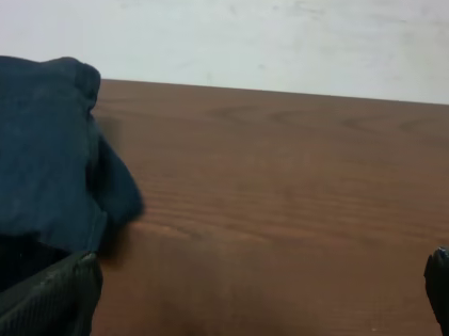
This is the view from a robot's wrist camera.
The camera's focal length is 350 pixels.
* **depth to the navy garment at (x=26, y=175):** 21.7 centimetres.
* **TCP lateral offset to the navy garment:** 15.0 centimetres left.
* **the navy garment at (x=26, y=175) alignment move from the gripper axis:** 15.0 centimetres left and 4.1 centimetres down.
